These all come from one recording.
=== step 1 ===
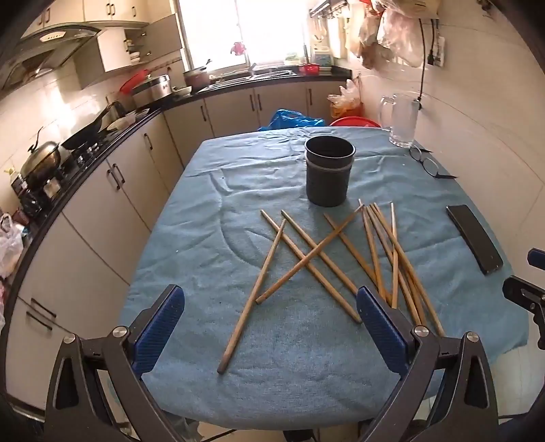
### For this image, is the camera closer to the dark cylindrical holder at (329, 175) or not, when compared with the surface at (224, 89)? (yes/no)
Yes

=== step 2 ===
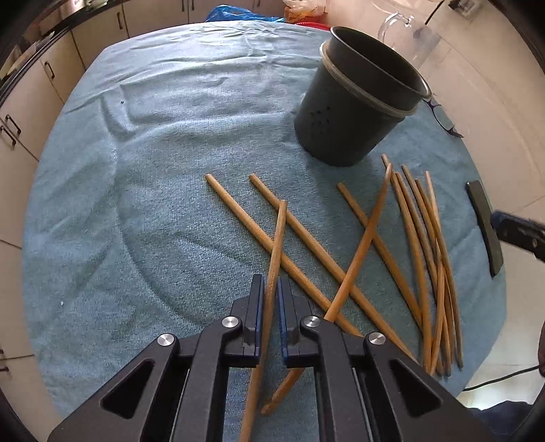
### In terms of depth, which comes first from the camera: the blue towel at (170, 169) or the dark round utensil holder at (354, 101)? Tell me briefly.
It looks like the dark round utensil holder is nearer.

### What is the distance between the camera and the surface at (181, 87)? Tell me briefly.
17.4 cm or so.

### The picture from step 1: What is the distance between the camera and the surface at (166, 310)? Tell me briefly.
I'd estimate 8.9 cm.

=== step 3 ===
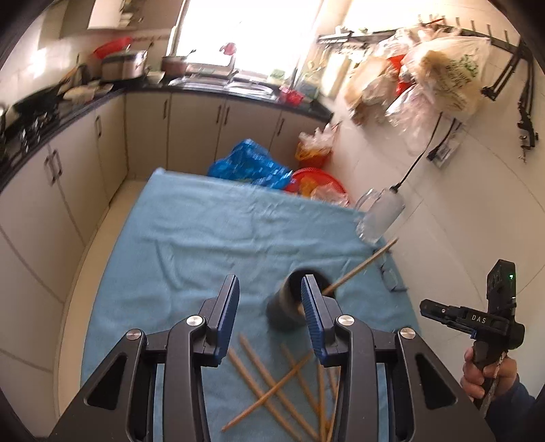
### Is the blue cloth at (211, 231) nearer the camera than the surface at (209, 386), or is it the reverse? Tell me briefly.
Going with the surface at (209, 386).

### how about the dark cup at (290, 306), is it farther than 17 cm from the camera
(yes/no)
Yes

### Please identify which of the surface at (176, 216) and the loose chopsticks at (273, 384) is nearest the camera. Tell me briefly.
I'd say the loose chopsticks at (273, 384).

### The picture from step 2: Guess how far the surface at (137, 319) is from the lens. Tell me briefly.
The depth is 11.0 cm.

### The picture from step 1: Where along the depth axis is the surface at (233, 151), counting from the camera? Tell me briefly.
Maybe 54.5 cm.

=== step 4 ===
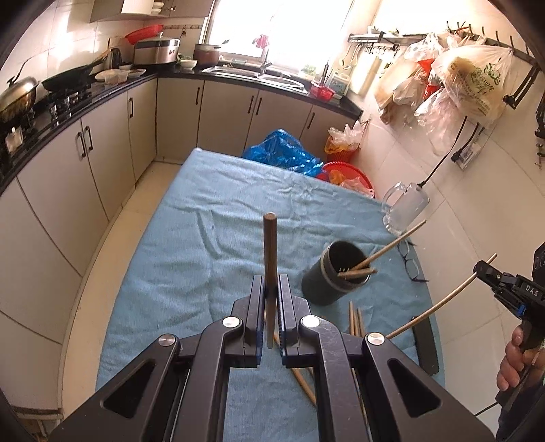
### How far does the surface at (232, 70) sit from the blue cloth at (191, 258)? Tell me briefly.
About 156.8 cm.

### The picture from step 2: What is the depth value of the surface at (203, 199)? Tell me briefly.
Roughly 14.3 cm.

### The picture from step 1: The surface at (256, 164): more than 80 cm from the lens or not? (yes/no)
No

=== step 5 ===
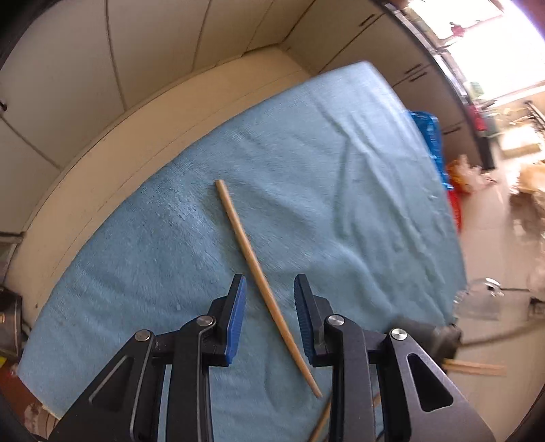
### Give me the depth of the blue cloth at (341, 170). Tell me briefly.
20.2 cm, roughly.

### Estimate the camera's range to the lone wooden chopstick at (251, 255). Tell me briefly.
I'd estimate 15.4 cm.

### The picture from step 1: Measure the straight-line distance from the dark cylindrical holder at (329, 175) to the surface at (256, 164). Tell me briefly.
Close to 22.6 cm.

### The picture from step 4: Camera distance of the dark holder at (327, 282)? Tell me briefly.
That's 29.3 cm.

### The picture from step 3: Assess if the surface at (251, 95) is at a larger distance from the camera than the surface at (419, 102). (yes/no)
Yes

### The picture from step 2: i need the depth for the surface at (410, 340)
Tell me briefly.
About 13.5 cm from the camera.

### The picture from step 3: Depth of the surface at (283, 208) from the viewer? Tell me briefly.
Depth: 54.4 cm.

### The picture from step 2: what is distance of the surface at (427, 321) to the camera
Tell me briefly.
13.1 cm or so.

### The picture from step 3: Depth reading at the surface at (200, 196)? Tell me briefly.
Roughly 48.4 cm from the viewpoint.

